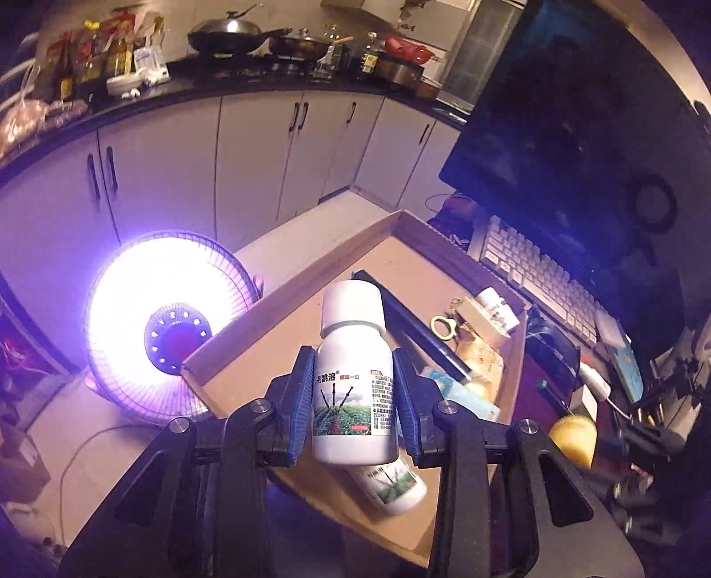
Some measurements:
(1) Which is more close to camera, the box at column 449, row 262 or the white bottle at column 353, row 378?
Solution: That's the white bottle.
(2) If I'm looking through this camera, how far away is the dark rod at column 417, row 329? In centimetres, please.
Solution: Roughly 22.0 centimetres.
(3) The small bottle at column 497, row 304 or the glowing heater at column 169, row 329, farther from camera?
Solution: It would be the glowing heater.
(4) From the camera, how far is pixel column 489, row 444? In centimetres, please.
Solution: Approximately 6.4 centimetres.
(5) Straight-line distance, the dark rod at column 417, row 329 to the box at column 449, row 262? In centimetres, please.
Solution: Just about 13.7 centimetres.
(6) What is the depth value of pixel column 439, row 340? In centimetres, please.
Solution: About 21.4 centimetres.
